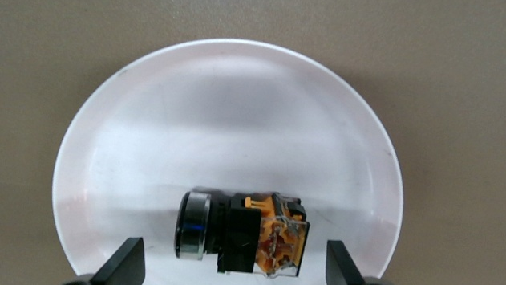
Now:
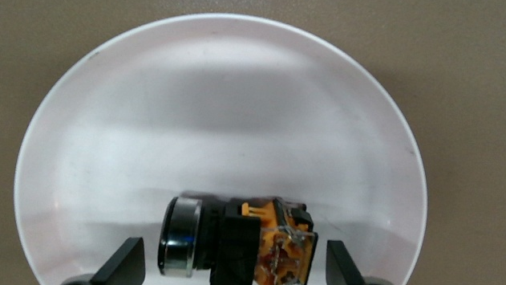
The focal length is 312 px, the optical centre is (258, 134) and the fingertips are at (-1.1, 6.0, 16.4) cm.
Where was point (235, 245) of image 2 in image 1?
[239, 232]
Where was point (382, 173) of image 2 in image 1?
[364, 172]
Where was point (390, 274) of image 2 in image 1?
[373, 260]
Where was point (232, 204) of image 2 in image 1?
[236, 198]
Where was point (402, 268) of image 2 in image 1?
[383, 254]
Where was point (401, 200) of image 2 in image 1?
[381, 195]
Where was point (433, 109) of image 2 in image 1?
[410, 116]
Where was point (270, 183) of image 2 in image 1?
[269, 179]
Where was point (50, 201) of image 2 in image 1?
[81, 195]
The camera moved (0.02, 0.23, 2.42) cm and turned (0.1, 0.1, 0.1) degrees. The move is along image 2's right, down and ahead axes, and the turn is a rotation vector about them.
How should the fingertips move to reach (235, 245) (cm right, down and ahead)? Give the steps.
Match in image 1: (239, 232)
Lens distortion: small
Corrected for the turn = (239, 232) rotated by (-0.1, -0.1, -0.1) degrees = (239, 233)
Parallax in y = 233 - 245 = -12 px
Pixels from centre = 233 - 134 = 99 px
Depth = (focal length · move down - pixels from centre · move ahead) / parallax = (312 · 0.23 - 99 · 2.42) / (-12) = (71.76 - 239.58) / (-12) = -167.82 / (-12) = 14.0 cm
Right of the camera = (x - centre x) · depth / focal length = (235 - 258) · 14.0 / 312 = -1.0 cm
Down from the camera = (y - centre y) · depth / focal length = (245 - 134) · 14.0 / 312 = 5.0 cm
From the fingertips = (right, down, depth) - fingertips = (-1.0, 5.0, 14.0) - (-1.1, 6.0, 16.4) = (0.1, -1.0, -2.4) cm
Between the fingers? maybe
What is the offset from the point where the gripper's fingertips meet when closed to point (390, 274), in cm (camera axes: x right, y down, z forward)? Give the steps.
Match in image 1: (373, 260)
Lens distortion: small
Corrected for the turn = (373, 260) rotated by (-0.1, -0.1, -0.1) degrees = (373, 260)
Parallax in x = 373 - 390 = -17 px
Pixels from centre = 373 - 258 = 115 px
Depth = (focal length · move right - pixels from centre · move ahead) / parallax = (312 · 0.02 - 115 · 2.42) / (-17) = (6.24 - 278.3) / (-17) = -272.06 / (-17) = 16.0 cm
Right of the camera ≈ 6.9 cm
Down from the camera ≈ 7.3 cm
From the fingertips = (right, down, depth) - fingertips = (6.9, 7.3, 16.0) - (-1.1, 6.0, 16.4) = (8.0, 1.3, -0.4) cm
Between the fingers? no
